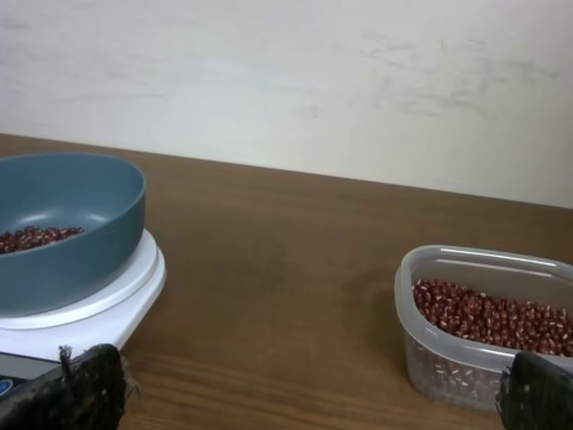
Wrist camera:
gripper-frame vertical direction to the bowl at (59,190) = down
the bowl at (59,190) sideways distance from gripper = left 9.5 inches
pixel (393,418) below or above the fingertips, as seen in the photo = below
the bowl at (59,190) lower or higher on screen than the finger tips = higher
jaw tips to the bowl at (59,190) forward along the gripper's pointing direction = 10.7 inches
